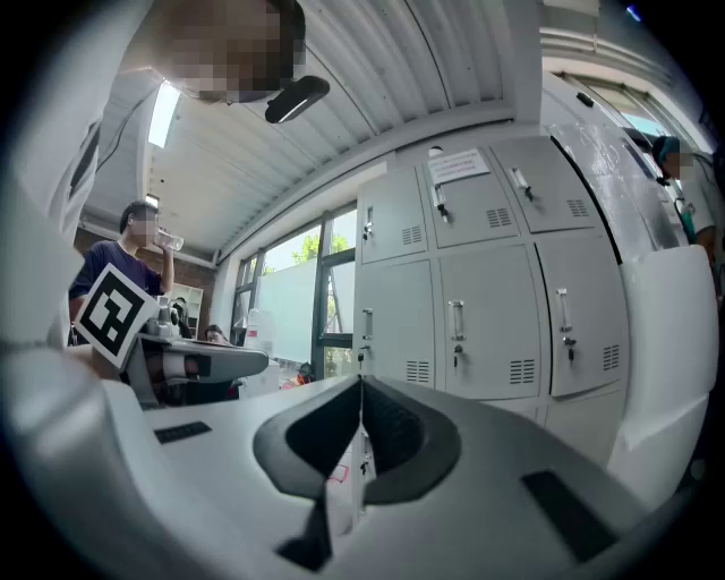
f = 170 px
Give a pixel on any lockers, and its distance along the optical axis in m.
(489, 284), 0.41 metres
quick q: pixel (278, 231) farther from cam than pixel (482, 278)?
yep
